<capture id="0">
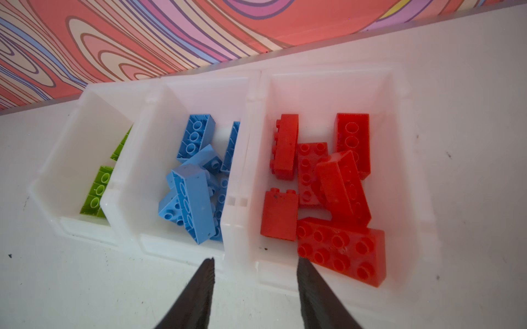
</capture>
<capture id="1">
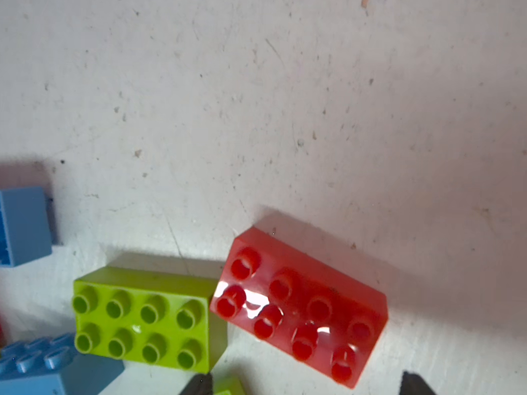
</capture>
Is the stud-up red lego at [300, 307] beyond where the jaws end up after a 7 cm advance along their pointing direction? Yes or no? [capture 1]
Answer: No
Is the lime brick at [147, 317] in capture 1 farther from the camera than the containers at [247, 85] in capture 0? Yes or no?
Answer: No
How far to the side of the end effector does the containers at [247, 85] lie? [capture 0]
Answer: Left 0.3 cm
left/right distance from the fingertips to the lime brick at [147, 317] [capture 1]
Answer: Left 6.2 cm
